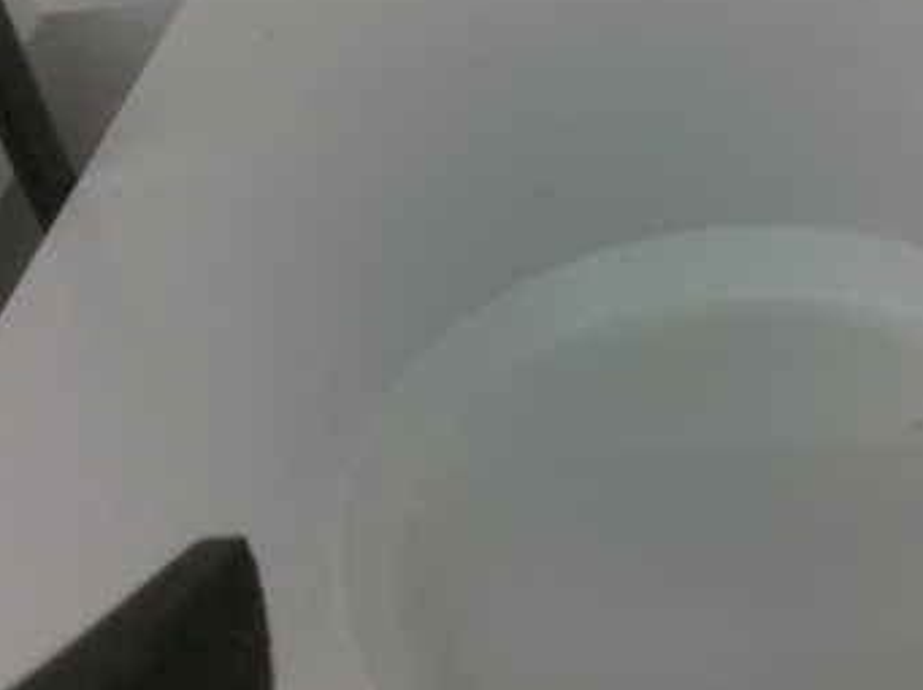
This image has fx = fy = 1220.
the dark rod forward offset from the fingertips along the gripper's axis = 32.0 centimetres
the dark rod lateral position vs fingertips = left by 20.0 centimetres
